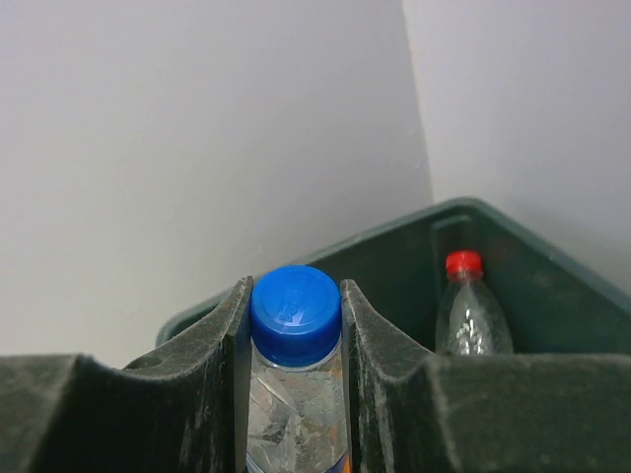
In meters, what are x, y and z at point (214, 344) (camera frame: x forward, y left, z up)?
(0.087, 0.024, -0.024)

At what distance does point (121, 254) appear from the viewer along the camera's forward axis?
1.270ft

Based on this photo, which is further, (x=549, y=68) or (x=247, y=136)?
(x=247, y=136)

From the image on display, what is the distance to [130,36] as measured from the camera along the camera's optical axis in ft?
1.024

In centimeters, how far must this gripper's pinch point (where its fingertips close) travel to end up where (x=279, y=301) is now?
2.9

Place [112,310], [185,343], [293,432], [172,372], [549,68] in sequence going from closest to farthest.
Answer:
1. [172,372]
2. [185,343]
3. [293,432]
4. [549,68]
5. [112,310]

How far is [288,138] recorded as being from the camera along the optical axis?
399mm

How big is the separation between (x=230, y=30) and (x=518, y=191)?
0.297 meters

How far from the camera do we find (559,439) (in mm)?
30

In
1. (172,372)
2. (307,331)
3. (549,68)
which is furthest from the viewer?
(549,68)

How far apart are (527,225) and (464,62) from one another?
160 millimetres

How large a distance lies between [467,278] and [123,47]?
1.193ft

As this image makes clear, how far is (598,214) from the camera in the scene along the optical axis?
0.285 meters

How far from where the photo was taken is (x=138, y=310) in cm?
42.0

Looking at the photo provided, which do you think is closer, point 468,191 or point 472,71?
point 472,71

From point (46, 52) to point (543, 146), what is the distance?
1.305 feet

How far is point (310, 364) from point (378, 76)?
35.7 centimetres

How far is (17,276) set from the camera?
359 millimetres

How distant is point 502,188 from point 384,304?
0.539ft

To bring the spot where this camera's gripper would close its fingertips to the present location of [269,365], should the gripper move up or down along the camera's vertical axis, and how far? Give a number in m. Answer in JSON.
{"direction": "down", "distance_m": 0.022}

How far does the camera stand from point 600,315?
0.254 metres

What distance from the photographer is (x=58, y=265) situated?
369mm

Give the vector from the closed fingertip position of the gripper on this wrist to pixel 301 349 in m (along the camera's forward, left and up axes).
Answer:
(-0.030, 0.000, -0.014)

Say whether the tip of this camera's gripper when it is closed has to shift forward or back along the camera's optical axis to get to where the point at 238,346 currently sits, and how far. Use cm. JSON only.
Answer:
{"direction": "back", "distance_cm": 4.9}

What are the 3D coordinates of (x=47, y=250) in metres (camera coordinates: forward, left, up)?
(0.360, 0.255, -0.011)

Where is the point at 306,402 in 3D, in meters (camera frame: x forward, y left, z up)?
(0.137, 0.004, -0.058)

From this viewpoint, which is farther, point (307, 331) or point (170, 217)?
point (170, 217)
